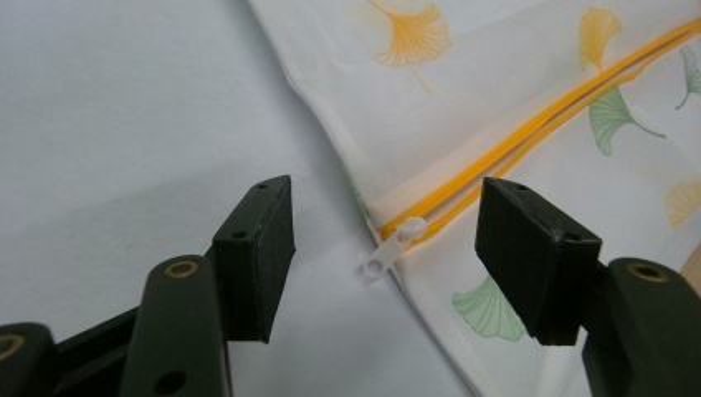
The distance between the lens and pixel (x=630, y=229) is 198 millimeters.
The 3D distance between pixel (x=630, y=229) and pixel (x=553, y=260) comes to 173 millimeters.
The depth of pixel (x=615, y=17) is 241 millimeters.
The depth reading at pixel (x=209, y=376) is 45 millimeters.
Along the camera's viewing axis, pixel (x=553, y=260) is 70 millimeters out.
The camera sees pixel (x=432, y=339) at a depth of 144 millimeters.
